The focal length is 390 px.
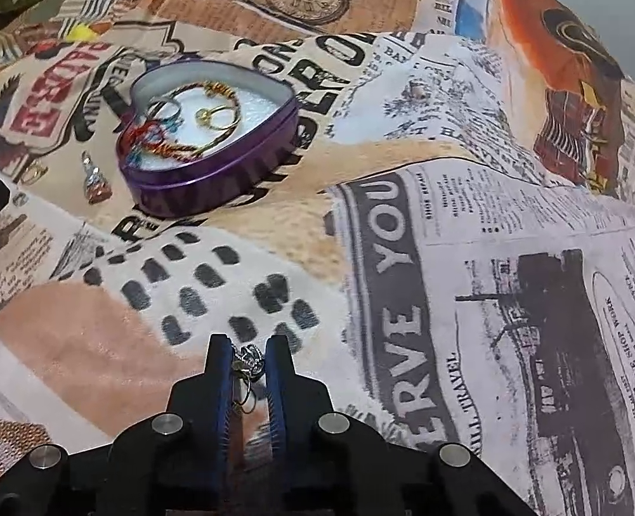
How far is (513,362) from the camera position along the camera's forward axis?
142 mm

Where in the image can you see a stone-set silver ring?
[94, 182]

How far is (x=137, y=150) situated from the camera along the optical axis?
0.594ft

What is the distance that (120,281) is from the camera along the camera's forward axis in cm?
12.7

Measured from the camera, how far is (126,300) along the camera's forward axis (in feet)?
0.403

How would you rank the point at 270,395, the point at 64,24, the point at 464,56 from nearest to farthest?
the point at 270,395, the point at 464,56, the point at 64,24

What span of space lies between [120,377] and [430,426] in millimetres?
102

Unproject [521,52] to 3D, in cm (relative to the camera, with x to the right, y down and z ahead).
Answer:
(29.9, -27.6, 43.8)

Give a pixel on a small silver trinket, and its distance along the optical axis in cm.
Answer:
[248,365], 12.0 cm

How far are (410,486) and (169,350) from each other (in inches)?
3.32

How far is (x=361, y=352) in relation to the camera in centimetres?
13.0

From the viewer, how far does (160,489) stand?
0.061m

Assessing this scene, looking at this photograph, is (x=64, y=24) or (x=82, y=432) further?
(x=64, y=24)

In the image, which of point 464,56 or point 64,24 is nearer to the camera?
point 464,56

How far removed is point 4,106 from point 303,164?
0.243m

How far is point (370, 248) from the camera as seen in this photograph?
14.9cm

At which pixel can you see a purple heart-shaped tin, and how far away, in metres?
(215,187), 0.186 metres

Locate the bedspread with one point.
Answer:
(475, 212)

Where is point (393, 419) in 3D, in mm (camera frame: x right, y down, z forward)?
(26, 51, 117)

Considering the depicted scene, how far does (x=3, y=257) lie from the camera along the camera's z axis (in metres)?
0.165

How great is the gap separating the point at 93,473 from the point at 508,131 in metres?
0.327
